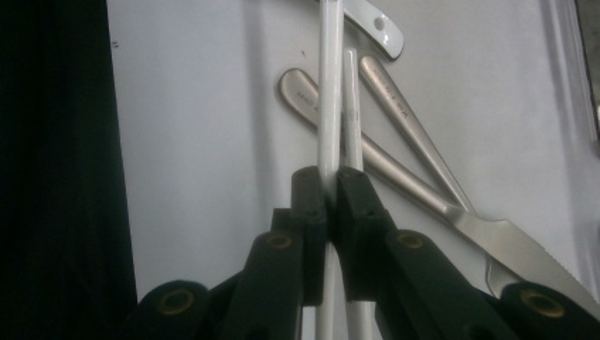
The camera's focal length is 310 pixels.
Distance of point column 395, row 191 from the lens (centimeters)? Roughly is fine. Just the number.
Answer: 16
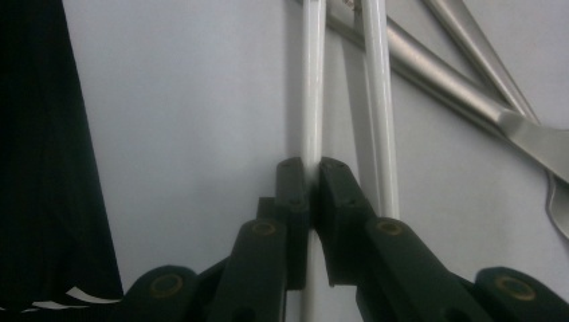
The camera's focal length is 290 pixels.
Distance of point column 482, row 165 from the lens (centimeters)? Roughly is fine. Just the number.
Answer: 12
